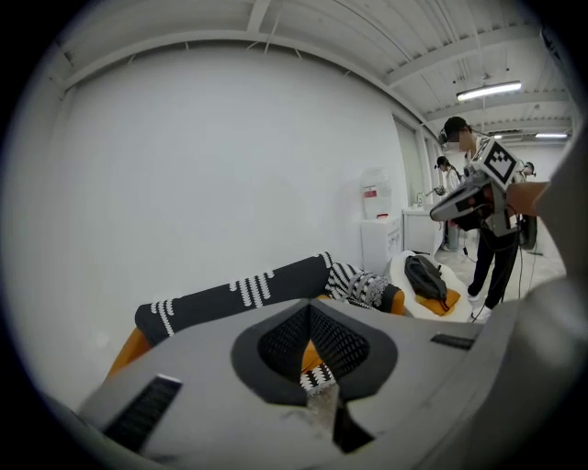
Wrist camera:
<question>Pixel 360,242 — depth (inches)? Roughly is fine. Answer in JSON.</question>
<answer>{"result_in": 52}</answer>
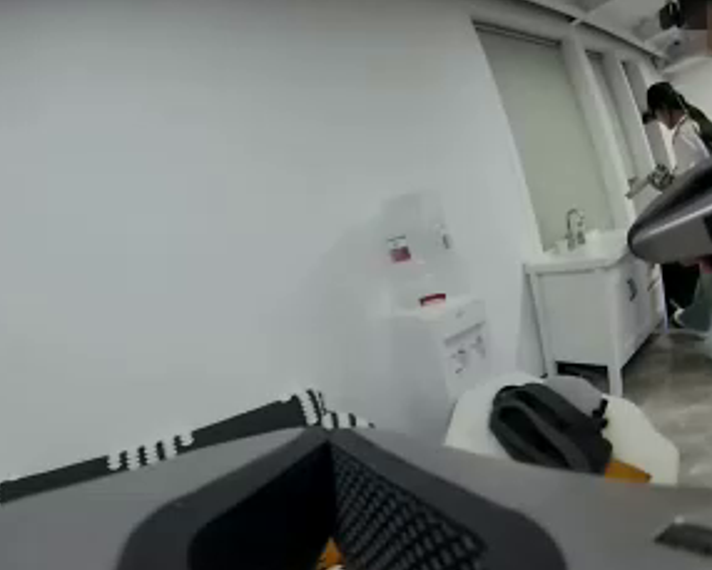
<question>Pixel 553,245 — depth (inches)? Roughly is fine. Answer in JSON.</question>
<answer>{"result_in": 100}</answer>
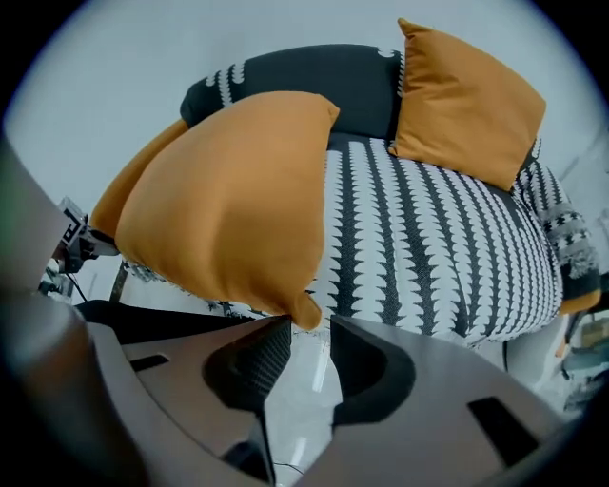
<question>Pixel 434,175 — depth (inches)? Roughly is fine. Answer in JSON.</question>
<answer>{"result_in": 10}</answer>
